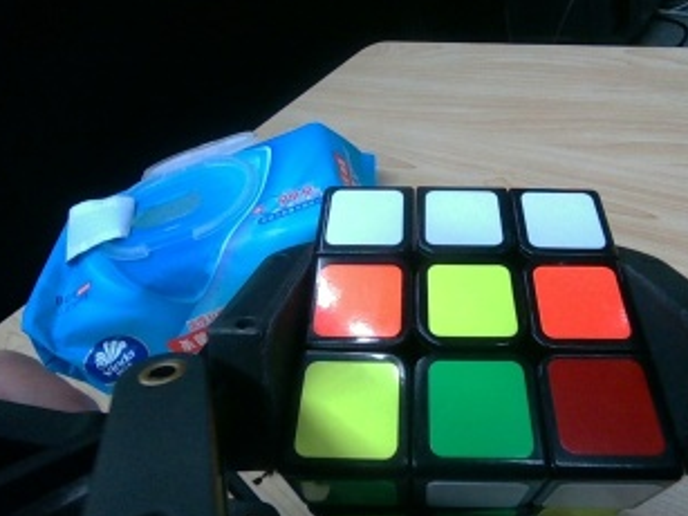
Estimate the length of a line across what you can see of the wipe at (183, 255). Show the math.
Physical size ≈ 22.9 cm
Endpoints: (25, 332), (372, 165)
Size in the image = √((372 - 25)² + (332 - 165)²) = 385 px
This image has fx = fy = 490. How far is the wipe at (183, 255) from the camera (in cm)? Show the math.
Depth = focal length × physical size / size in the image = 490 × 22.9 / 385 = 29.1 cm
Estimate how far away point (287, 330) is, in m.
0.066
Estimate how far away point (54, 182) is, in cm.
52.6
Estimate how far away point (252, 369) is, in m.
0.059
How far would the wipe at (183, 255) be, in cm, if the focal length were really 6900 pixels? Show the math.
Depth = focal length × physical size / size in the image = 6900 × 22.9 / 385 = 410.4 cm
